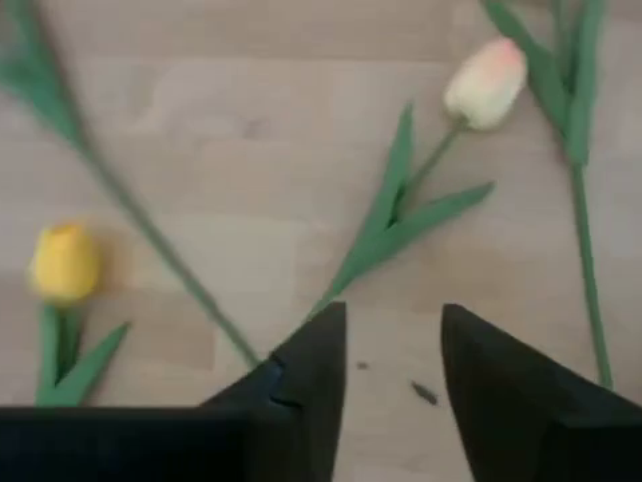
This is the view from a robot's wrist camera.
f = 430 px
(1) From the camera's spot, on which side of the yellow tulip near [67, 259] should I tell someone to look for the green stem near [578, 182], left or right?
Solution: right
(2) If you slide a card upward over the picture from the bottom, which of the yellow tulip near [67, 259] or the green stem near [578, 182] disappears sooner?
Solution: the yellow tulip
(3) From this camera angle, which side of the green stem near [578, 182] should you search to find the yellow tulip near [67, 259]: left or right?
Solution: left
